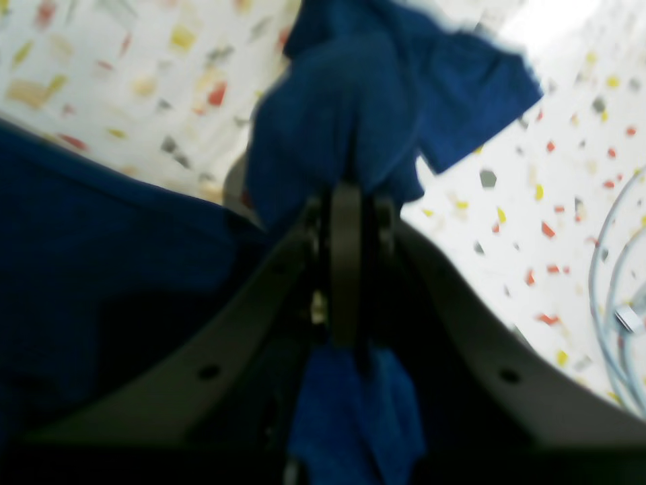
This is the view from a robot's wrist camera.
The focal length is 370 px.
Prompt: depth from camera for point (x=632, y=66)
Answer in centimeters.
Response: 25.6

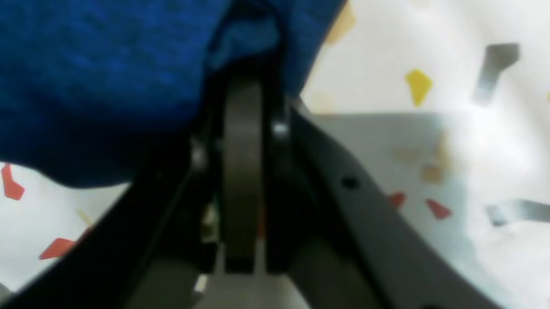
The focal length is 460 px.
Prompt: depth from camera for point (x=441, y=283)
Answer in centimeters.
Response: 6.4

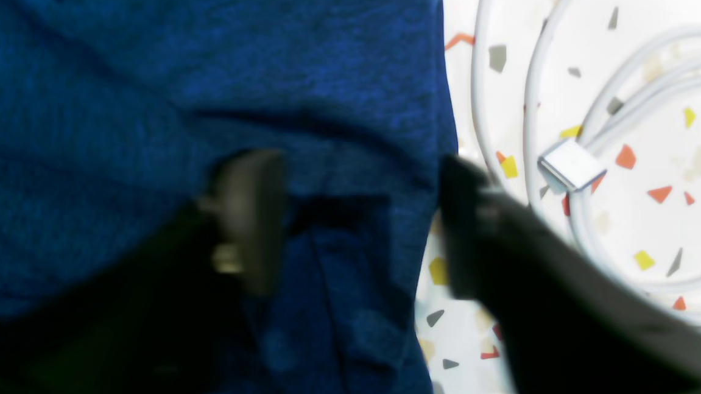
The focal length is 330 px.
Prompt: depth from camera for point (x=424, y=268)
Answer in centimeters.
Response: 12.5

